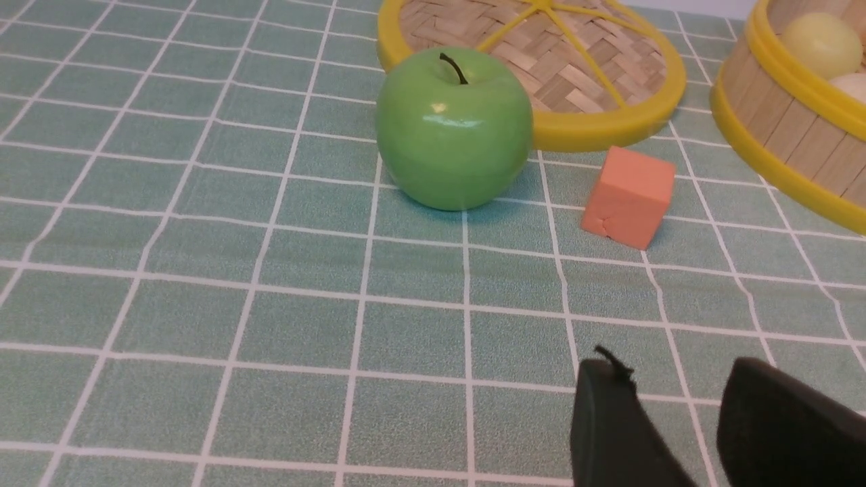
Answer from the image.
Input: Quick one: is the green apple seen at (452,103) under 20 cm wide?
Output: Yes
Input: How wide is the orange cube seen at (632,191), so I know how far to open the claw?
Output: 3.8 cm
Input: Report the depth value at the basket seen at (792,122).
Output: 36.6 cm
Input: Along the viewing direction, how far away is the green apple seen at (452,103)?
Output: 28.1 cm
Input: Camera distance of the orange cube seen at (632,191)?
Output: 30.8 cm
